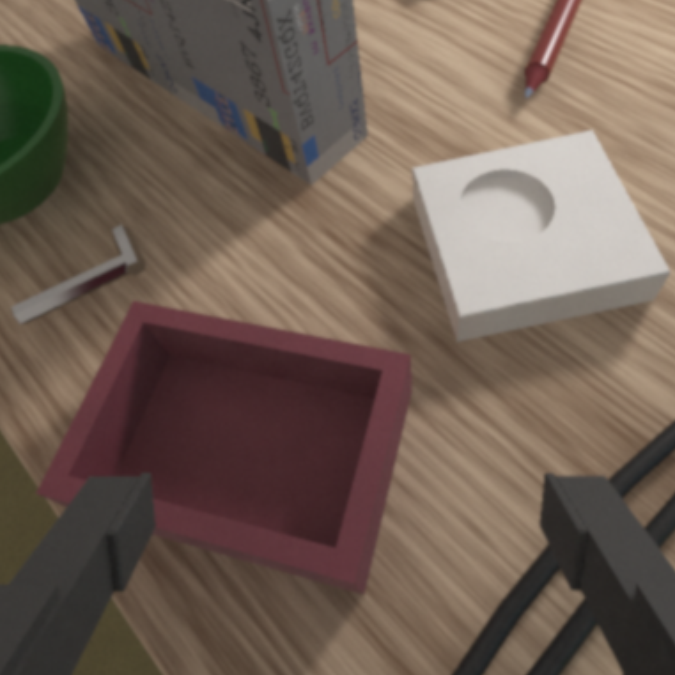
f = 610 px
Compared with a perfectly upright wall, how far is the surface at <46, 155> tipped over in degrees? ~22°
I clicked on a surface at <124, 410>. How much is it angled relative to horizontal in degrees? ~90°
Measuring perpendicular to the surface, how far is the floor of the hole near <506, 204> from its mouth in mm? ~4 millimeters
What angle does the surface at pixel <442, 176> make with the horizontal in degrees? ~0°
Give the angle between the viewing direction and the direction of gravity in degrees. ~29°
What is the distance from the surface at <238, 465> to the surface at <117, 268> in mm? ~94 millimeters
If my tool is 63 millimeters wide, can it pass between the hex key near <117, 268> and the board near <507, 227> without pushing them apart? Yes
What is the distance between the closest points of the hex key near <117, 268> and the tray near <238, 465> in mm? ~34 millimeters
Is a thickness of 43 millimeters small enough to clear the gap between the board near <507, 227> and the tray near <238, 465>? No
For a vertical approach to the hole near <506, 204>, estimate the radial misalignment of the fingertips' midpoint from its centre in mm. ~121 millimeters
